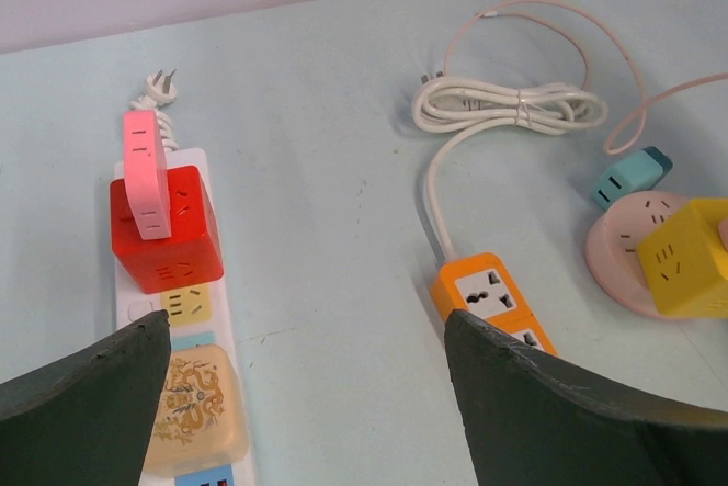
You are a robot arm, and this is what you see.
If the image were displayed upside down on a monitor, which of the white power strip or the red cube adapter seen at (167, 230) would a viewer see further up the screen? the white power strip
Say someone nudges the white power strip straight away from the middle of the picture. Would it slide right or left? left
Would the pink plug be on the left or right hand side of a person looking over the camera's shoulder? left
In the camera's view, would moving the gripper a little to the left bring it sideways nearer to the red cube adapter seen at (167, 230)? yes
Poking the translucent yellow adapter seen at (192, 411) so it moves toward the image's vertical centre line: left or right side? left
